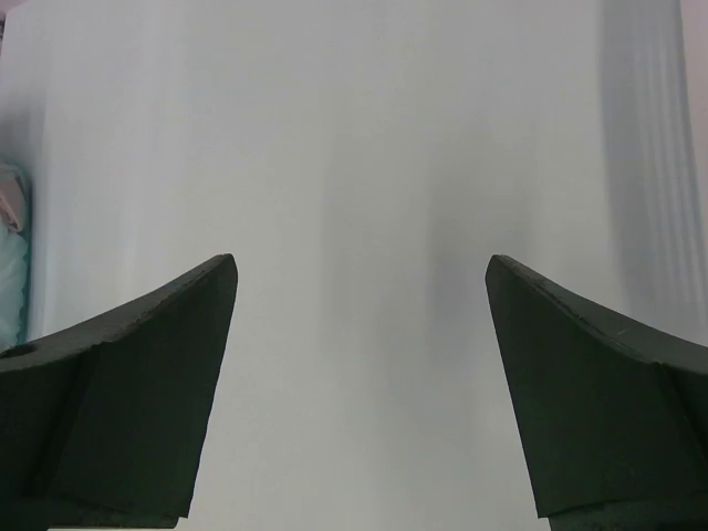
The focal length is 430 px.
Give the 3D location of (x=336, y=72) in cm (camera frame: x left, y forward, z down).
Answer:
(1.9, 40.0, -17.1)

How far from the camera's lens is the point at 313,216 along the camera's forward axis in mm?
386

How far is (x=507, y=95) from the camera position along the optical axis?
322mm

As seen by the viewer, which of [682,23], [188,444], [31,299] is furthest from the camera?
[31,299]

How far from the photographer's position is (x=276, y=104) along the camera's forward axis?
430mm

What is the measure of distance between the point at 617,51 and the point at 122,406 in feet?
1.145

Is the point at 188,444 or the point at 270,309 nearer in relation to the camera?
the point at 188,444

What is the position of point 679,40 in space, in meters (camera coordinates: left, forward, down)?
(-0.206, 0.274, -0.137)

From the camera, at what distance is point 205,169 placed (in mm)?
463

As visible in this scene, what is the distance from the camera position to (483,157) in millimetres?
321

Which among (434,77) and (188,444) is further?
(434,77)

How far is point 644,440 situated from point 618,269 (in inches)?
9.11

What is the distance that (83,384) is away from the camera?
6.9 centimetres

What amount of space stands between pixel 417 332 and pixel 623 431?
9.86 inches

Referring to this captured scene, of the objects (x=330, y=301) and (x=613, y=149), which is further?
(x=330, y=301)

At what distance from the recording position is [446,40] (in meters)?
0.354

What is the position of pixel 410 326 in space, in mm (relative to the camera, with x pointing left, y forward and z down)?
(-41, 327, 53)

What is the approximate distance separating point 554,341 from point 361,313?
0.839 feet

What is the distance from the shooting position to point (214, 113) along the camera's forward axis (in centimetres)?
47.0

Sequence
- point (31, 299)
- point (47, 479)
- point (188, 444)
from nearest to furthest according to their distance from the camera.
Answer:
point (47, 479) → point (188, 444) → point (31, 299)

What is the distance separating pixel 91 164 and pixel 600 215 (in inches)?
23.10

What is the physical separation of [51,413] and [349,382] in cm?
29.2

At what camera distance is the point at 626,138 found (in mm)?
280
